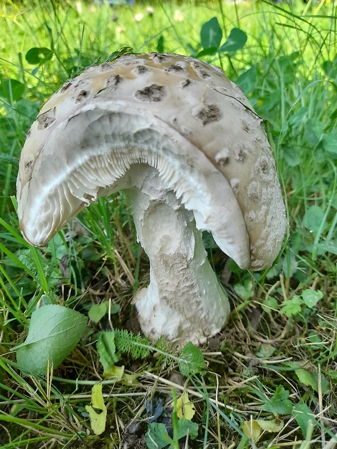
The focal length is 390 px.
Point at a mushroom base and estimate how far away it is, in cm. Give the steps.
Pixel: (174, 267)
Edge pixels: (145, 166), (196, 343)
Apparent size = √((196 − 145)² + (343 − 166)²) = 184 px
True size ≈ 11.6 cm
Depth = focal length × true size ÷ apparent size = 390 × 11.6 ÷ 184 = 24.6 cm
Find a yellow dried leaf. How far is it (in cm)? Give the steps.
Pixel: (97, 411)
Edge pixels: (96, 384), (98, 434)
Apparent size = √((98 − 96)² + (434 − 384)²) = 50 px
True size ≈ 2.8 cm
Depth = focal length × true size ÷ apparent size = 390 × 2.8 ÷ 50 = 21.8 cm
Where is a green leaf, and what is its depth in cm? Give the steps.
Pixel: (50, 338)
Edge pixels: (22, 370), (74, 310)
Apparent size = √((74 − 22)² + (370 − 310)²) = 79 px
True size ≈ 4.5 cm
Depth = focal length × true size ÷ apparent size = 390 × 4.5 ÷ 79 = 22.2 cm
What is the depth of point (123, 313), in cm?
28.2
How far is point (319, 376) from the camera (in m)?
0.228
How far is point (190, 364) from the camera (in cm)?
23.0
